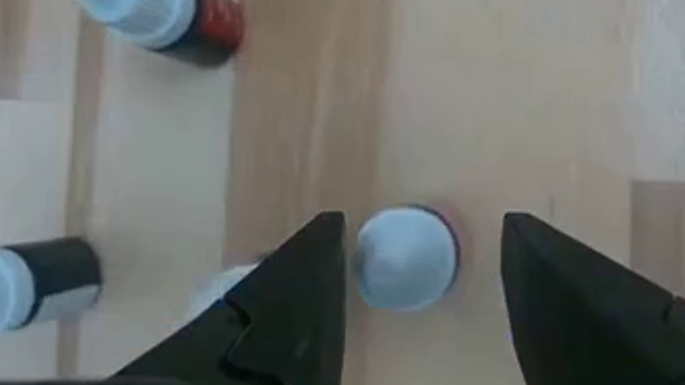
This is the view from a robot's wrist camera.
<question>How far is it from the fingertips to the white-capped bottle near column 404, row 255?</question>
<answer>0.8 cm.</answer>
